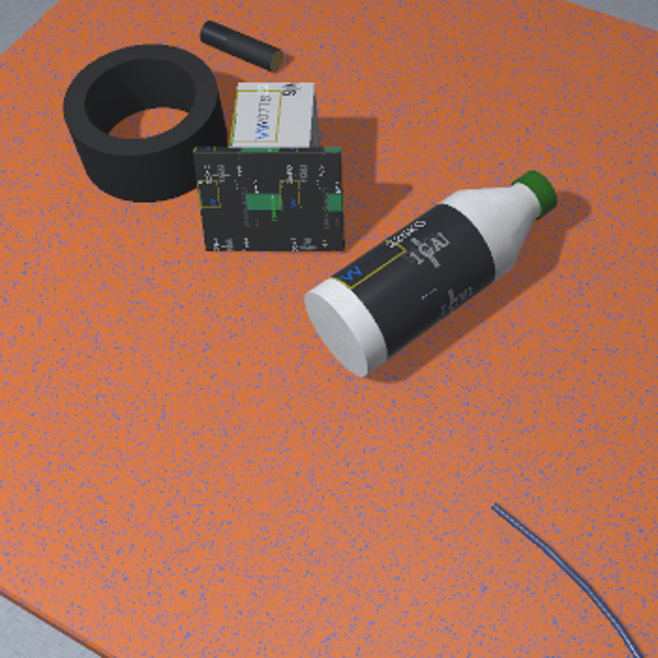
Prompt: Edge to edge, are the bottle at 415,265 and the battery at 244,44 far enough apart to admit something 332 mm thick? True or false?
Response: false

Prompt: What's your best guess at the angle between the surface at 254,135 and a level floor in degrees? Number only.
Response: 0

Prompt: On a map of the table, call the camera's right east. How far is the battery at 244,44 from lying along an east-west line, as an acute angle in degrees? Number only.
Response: 33

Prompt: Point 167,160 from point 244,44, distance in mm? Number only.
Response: 140

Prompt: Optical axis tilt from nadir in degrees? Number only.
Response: 33

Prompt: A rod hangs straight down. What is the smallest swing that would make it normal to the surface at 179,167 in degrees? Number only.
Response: 90

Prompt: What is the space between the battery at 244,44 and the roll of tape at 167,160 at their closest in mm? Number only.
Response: 46

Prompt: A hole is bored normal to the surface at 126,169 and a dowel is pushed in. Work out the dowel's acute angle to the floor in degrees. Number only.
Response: 0

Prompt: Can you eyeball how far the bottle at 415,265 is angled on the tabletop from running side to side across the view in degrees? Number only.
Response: 38

